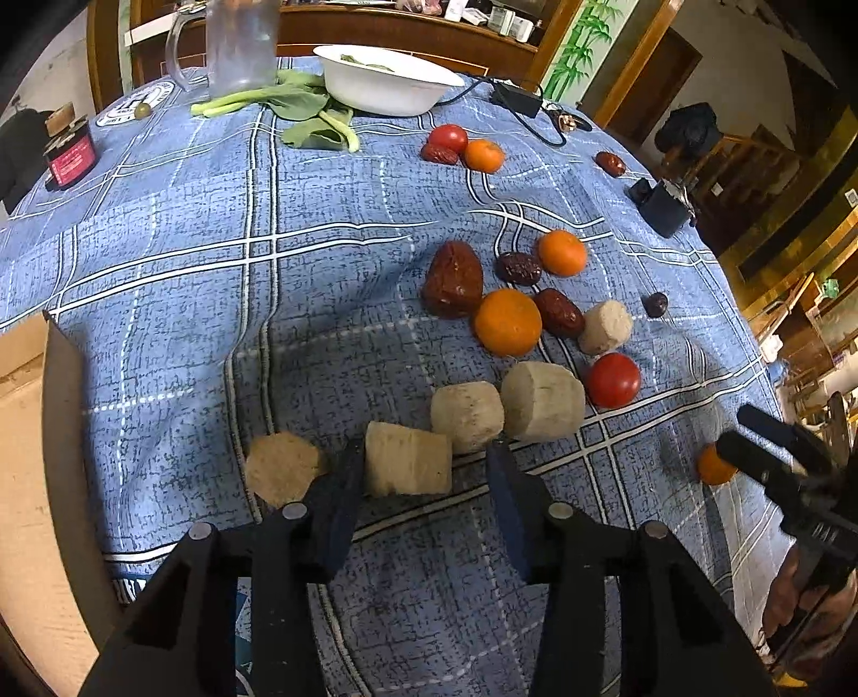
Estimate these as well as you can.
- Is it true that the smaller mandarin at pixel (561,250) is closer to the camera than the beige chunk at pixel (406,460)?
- No
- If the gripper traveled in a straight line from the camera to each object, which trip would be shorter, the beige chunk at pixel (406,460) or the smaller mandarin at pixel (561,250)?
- The beige chunk
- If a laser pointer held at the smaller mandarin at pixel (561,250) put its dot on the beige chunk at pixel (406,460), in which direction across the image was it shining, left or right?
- Left
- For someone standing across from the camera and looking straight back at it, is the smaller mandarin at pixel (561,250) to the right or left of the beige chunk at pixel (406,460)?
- Left
